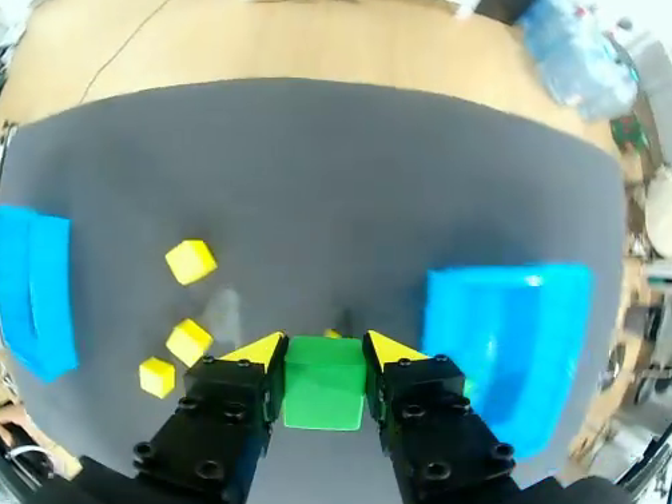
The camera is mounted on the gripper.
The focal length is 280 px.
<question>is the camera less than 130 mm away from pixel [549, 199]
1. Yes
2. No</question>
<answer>2</answer>
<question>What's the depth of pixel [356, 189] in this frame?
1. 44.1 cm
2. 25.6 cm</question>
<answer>2</answer>
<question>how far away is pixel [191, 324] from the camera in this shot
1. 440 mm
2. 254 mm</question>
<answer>2</answer>
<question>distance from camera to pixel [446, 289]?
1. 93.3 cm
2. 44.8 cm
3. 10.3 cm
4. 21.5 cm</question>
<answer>4</answer>
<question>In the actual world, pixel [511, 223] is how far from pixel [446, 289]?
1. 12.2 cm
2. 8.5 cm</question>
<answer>1</answer>
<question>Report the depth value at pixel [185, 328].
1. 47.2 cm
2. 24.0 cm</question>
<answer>2</answer>
